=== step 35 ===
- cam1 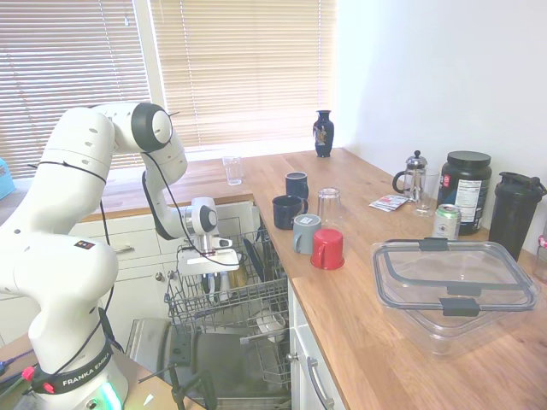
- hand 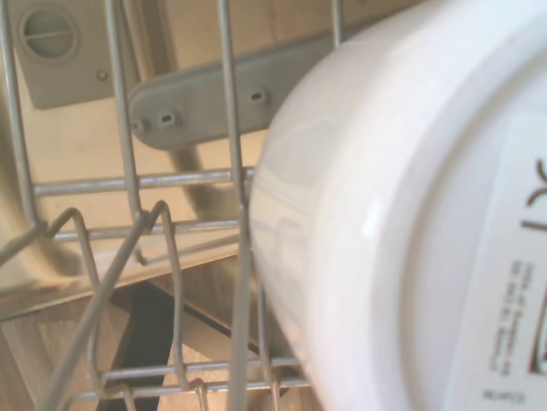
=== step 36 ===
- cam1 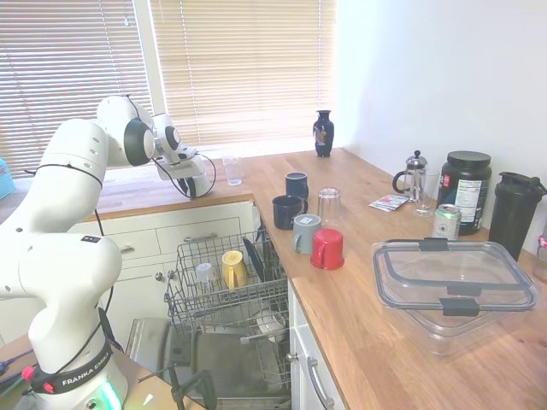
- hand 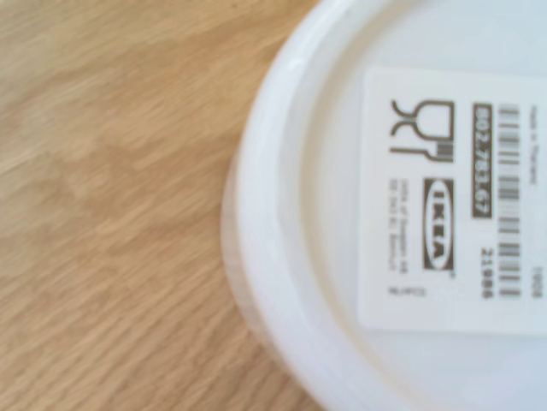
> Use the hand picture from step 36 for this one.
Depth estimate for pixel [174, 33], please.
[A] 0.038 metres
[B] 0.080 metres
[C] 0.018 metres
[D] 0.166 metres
[D] 0.166 metres
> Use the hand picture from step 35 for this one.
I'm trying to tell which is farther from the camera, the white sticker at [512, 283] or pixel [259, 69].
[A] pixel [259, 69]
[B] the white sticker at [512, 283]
[A] pixel [259, 69]
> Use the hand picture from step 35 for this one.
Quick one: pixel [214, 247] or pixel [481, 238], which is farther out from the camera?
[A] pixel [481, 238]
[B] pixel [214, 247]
[B] pixel [214, 247]
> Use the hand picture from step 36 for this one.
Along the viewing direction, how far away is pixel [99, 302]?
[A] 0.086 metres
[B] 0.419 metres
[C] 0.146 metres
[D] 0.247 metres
[C] 0.146 metres
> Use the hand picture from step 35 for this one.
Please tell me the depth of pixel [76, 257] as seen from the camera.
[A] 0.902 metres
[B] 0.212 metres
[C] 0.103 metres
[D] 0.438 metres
[D] 0.438 metres
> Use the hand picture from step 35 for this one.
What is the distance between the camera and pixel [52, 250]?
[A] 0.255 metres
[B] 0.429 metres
[B] 0.429 metres
